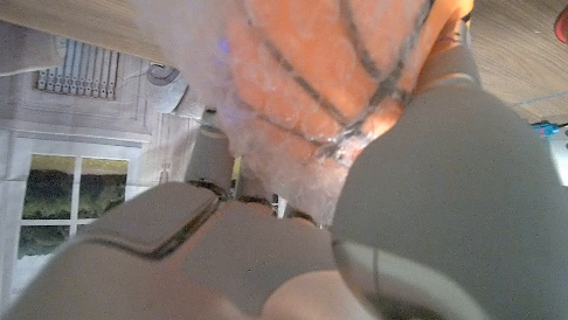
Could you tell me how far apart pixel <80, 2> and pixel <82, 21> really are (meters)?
0.066 m

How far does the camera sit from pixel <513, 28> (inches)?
12.9 in

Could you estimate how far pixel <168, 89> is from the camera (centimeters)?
65.1 cm

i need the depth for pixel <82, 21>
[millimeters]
500 mm

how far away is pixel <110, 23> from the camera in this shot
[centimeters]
49.2 cm

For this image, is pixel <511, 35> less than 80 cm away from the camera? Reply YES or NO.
YES

